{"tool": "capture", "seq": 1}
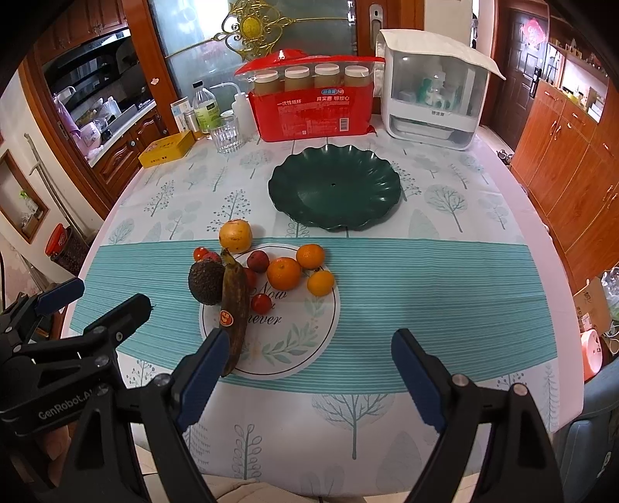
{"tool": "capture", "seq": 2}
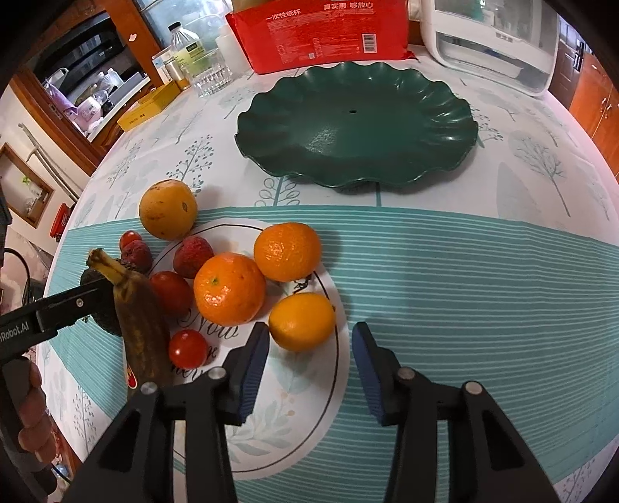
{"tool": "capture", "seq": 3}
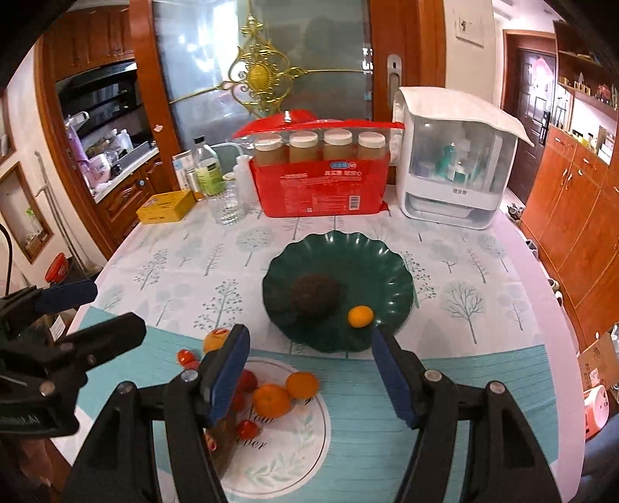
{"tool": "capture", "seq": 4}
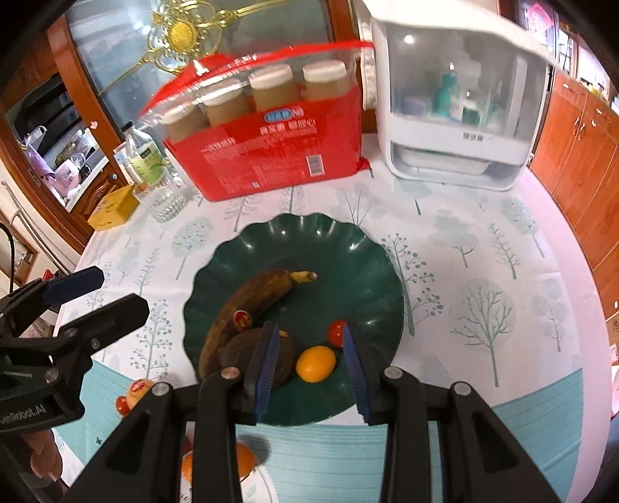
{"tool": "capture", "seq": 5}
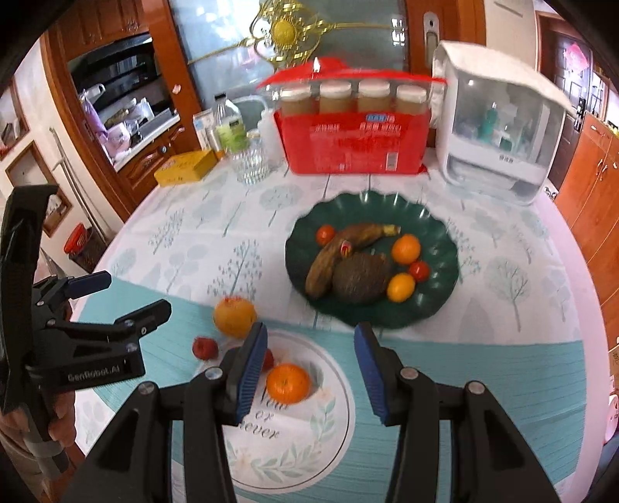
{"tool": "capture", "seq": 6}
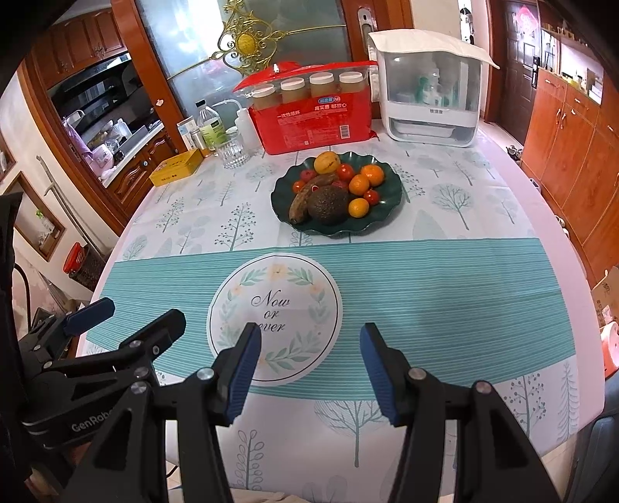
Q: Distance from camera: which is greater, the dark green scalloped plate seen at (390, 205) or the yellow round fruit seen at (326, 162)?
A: That's the yellow round fruit.
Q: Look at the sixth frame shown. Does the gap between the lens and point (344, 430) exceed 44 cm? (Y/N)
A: N
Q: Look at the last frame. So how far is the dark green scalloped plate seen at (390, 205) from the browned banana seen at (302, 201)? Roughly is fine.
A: Looks like 15 cm.
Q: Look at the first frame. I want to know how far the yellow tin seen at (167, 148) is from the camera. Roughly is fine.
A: Approximately 55 cm.
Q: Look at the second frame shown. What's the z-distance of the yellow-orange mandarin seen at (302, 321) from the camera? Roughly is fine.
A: Close to 12 cm.
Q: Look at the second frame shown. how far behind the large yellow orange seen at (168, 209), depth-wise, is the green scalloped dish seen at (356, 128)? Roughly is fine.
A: The green scalloped dish seen at (356, 128) is 4 cm farther back.
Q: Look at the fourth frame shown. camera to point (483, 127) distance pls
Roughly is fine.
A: Depth: 21 cm.
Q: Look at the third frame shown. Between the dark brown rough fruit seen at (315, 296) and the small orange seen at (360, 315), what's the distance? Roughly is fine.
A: Around 7 cm, point to point.
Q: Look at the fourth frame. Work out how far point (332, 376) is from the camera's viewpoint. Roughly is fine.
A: Roughly 20 cm from the viewpoint.
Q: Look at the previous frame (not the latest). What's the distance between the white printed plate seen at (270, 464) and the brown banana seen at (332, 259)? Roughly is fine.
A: My estimate is 26 cm.
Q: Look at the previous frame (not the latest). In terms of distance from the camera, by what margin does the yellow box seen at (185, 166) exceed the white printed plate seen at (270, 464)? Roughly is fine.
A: It's 35 cm deeper.
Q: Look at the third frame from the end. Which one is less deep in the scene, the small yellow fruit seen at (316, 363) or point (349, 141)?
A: The small yellow fruit seen at (316, 363) is closer to the camera.
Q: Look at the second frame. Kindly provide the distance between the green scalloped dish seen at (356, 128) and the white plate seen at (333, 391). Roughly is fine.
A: The distance is about 22 cm.
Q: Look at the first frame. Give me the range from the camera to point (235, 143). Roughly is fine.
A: 55 cm.
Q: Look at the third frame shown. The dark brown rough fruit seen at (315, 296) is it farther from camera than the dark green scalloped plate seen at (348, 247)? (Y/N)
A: N
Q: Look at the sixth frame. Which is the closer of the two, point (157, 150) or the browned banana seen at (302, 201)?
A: Looks like the browned banana seen at (302, 201).
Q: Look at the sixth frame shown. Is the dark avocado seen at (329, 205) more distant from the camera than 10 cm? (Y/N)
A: Y
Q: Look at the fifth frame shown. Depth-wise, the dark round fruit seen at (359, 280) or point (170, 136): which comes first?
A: Going with the dark round fruit seen at (359, 280).
